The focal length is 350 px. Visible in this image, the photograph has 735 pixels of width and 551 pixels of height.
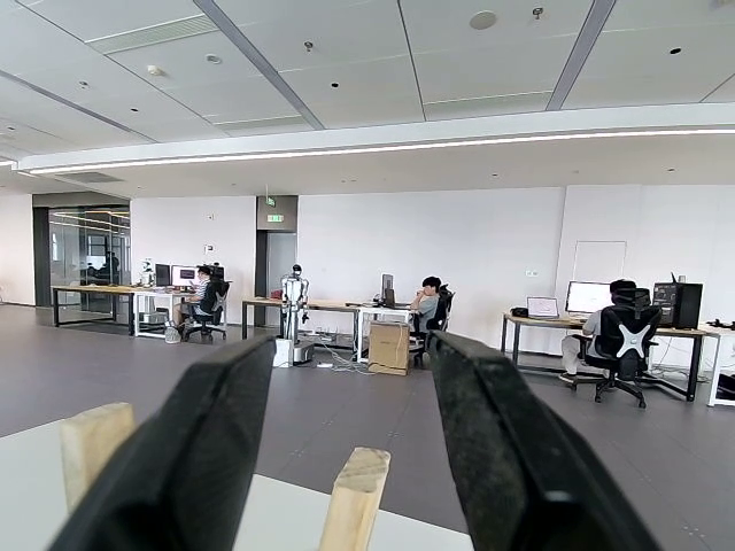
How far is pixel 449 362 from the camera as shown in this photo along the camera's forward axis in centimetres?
8.3

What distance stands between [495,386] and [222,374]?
0.05 m

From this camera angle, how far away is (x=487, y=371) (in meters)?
0.07

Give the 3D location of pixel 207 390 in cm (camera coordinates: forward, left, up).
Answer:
(6.5, 2.9, -1.6)

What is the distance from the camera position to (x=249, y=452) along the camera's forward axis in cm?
7.8

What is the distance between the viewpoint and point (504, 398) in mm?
64

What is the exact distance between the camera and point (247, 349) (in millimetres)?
81

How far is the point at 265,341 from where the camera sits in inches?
3.56

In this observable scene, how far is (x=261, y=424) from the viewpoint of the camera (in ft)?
0.29

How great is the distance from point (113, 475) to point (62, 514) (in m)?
0.50

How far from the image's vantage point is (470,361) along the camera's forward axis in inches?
2.89

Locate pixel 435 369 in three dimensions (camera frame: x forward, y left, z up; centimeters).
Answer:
(9.4, -2.0, -1.7)

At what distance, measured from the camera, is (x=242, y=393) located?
75mm

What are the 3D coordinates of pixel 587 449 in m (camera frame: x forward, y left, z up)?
(0.060, -0.039, -0.024)
